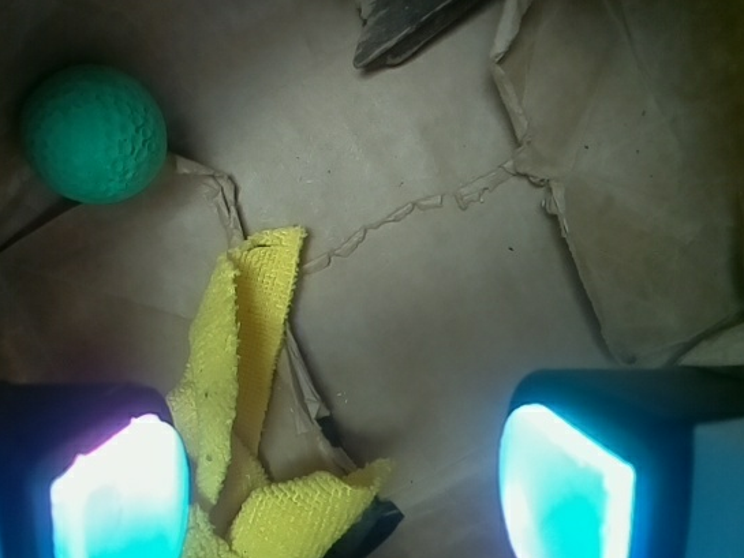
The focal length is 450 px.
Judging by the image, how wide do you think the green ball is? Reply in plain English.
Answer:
About 4 centimeters across.
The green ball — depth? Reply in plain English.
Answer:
12 centimeters, roughly.
